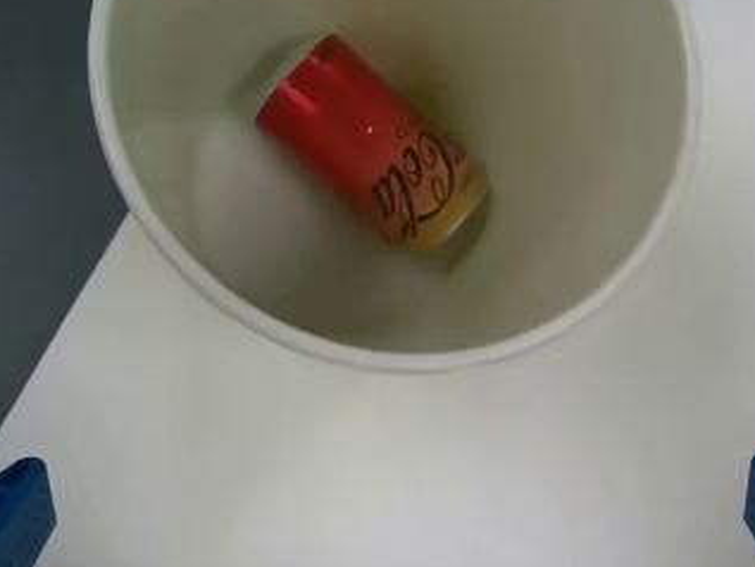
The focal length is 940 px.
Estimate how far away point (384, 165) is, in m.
0.468
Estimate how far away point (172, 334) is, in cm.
51.4
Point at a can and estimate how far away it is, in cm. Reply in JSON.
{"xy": [375, 151], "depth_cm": 46.8}
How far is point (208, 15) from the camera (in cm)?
41.6
